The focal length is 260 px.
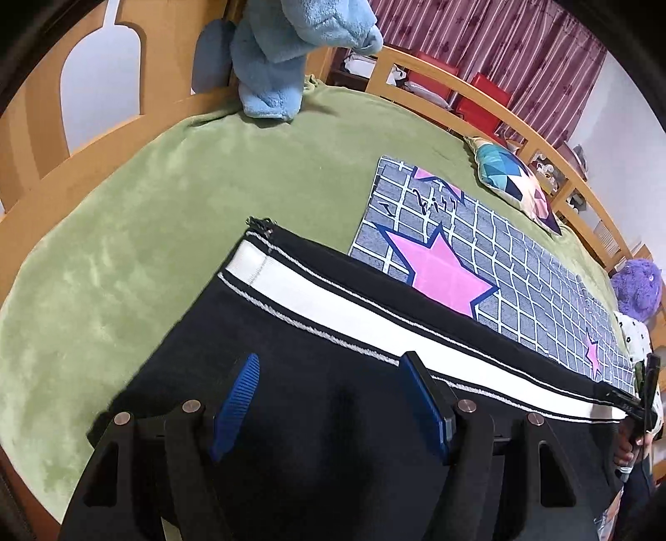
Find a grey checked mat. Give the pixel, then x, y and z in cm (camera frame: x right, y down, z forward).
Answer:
(520, 266), at (33.6, -4.1, 35.9)

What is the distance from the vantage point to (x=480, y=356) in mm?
211

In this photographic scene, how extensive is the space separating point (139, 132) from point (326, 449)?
454mm

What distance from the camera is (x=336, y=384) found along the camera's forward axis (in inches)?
6.36

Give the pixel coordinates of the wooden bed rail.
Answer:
[104, 137]

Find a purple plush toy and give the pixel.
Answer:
[637, 286]

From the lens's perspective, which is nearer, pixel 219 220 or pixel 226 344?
pixel 226 344

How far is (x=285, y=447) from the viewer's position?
134 millimetres

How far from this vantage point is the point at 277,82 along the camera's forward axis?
1.244 ft

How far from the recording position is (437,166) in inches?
20.94

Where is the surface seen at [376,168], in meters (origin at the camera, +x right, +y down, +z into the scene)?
(0.082, -0.209, 0.403)

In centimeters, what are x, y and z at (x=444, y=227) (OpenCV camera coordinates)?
(16.9, -9.0, 34.0)

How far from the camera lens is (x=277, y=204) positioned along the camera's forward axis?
27.7 centimetres

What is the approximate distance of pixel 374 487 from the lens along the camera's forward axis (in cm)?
13.0

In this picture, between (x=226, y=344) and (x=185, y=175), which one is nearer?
(x=226, y=344)

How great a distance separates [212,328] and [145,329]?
6.0cm

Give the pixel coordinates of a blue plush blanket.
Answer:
[287,54]

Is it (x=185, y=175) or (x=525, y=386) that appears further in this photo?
(x=185, y=175)

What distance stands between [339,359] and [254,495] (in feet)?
0.36

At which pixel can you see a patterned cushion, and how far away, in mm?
(512, 183), 544 mm

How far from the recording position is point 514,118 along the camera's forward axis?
607mm

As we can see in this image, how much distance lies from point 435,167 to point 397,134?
163 mm

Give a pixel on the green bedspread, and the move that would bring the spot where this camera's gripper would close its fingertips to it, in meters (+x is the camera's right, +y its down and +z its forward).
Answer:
(175,199), offset (-0.169, -0.134, 0.103)
